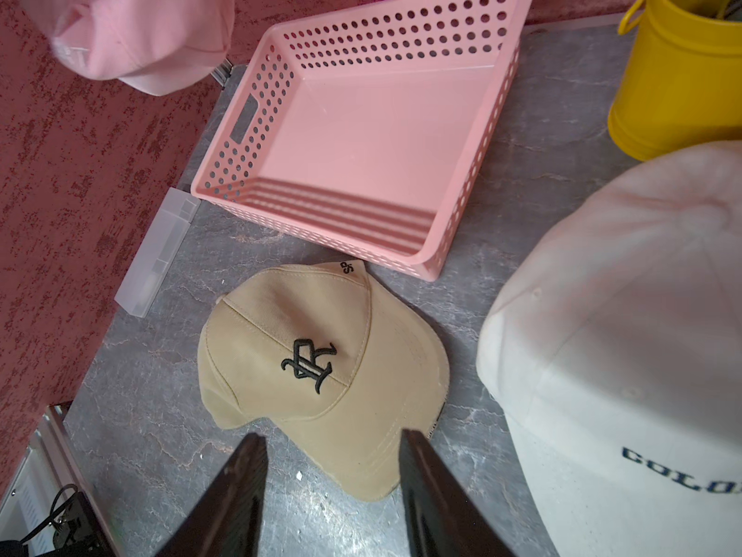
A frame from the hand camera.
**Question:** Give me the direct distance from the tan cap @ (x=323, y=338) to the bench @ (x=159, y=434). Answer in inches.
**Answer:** ~12.3 in

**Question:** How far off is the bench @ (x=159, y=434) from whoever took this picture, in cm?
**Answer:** ~43.1 cm

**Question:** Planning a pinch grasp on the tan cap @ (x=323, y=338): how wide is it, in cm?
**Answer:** ~21.8 cm

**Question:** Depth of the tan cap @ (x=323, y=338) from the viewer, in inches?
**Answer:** ~11.2 in

